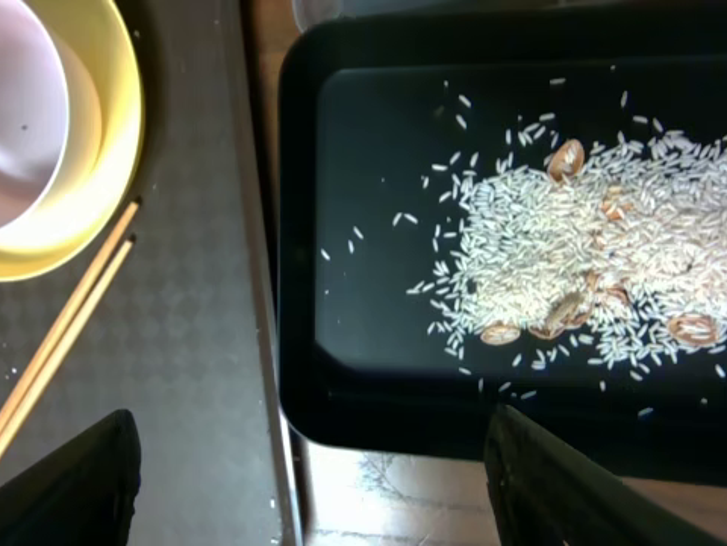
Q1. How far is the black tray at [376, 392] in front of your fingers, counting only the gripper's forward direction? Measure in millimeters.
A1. 138 mm.

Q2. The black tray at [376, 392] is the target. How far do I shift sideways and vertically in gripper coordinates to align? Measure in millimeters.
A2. Right: 38 mm and down: 95 mm.

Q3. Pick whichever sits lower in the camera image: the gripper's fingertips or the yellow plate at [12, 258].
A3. The gripper's fingertips.

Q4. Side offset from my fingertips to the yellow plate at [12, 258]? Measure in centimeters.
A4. Left: 16.8 cm.

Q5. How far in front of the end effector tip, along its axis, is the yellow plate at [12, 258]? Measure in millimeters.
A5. 186 mm.

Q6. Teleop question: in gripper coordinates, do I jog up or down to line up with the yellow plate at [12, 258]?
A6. Down.

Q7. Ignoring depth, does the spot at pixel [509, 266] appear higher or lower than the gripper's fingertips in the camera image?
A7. Higher.

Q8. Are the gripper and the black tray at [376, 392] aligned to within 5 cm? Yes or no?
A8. No.

